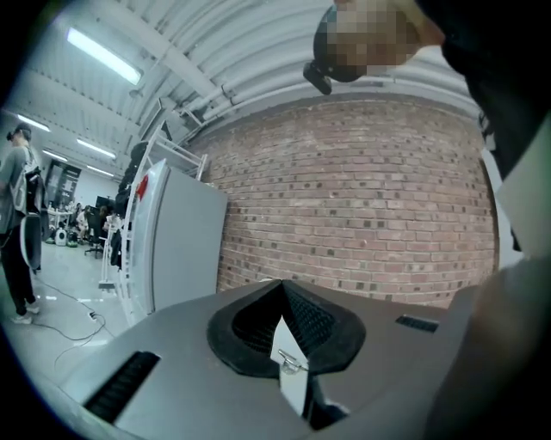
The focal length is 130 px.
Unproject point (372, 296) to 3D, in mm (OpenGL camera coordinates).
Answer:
(511, -428, -552)

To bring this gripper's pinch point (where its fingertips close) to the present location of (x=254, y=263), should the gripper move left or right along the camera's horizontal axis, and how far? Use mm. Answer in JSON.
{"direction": "left", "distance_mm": 176}

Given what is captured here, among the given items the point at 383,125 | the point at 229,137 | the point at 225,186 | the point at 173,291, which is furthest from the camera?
the point at 229,137

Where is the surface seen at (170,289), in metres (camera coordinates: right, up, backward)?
(-0.623, -0.412, -0.562)

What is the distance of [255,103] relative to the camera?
1.171 metres

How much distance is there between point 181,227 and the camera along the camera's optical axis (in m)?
0.653

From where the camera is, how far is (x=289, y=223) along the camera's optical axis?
827 millimetres

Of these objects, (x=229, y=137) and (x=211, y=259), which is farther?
(x=229, y=137)

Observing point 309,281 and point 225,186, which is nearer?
point 309,281

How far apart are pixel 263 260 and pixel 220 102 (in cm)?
175.5

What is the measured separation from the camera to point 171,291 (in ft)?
1.867

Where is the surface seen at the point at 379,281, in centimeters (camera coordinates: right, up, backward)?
(54.4, -34.5, -55.5)

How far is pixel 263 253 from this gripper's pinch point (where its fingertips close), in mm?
782

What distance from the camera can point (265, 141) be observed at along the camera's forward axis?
1.052m

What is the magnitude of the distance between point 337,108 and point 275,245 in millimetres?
1206

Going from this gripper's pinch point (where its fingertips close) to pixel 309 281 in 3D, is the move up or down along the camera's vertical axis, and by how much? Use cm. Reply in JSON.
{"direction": "down", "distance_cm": 32.3}

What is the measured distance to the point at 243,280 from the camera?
0.888 meters

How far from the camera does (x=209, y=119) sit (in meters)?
1.261

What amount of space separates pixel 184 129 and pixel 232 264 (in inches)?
79.30

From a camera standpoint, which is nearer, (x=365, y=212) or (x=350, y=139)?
(x=365, y=212)

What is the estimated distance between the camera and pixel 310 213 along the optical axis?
2.573 feet

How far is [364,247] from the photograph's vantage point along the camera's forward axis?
625 millimetres

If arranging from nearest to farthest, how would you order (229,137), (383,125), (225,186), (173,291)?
(173,291) → (383,125) → (225,186) → (229,137)

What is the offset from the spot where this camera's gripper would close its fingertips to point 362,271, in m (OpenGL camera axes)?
(0.446, -0.238, -0.496)

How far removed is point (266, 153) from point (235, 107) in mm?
732

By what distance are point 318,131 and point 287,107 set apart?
51.6 centimetres

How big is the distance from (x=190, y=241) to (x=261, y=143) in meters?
0.965
